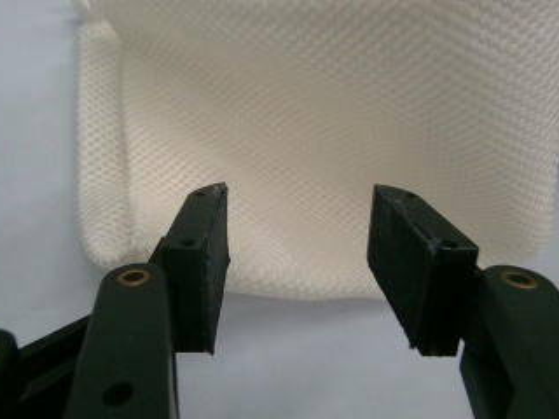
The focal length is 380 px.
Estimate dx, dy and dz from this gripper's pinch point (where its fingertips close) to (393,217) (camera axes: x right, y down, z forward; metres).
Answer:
(0.023, 0.000, -0.017)

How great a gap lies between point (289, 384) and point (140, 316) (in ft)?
0.448

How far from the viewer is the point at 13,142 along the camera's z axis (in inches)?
6.96

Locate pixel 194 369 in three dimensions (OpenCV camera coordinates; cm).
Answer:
(-3.8, 7.1, 16.7)

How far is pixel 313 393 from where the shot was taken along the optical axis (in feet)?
0.598

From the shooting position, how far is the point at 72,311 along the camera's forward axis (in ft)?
0.515

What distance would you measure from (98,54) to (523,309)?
231 millimetres

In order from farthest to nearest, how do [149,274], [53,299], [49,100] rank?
[49,100], [53,299], [149,274]

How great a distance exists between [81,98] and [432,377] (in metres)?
0.245

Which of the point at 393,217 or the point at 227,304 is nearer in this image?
the point at 393,217

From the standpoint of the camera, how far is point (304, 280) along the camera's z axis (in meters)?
0.187

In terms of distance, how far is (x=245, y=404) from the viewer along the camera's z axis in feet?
0.553

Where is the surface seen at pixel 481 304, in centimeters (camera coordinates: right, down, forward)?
(3.9, 1.8, 7.4)

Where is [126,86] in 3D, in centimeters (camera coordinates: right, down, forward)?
(-8.4, -6.8, 20.4)

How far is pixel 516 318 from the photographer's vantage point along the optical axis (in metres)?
0.065

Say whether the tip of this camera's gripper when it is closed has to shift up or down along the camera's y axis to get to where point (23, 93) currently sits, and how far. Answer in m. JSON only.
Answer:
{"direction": "up", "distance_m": 0.062}

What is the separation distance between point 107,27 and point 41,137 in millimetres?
83

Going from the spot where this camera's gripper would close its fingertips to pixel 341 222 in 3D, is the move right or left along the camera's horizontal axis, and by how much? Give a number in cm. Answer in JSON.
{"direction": "right", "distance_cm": 2.8}

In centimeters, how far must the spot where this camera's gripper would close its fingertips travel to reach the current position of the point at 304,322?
10.3

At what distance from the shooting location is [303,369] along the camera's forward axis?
0.186 m

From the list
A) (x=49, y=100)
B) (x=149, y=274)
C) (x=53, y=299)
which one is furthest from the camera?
(x=49, y=100)

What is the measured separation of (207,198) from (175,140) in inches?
4.33

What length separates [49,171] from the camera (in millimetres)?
178

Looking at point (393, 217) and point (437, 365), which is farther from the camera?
point (437, 365)

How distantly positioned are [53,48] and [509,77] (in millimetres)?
228

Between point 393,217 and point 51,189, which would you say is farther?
point 51,189

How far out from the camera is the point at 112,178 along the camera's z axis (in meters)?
0.183
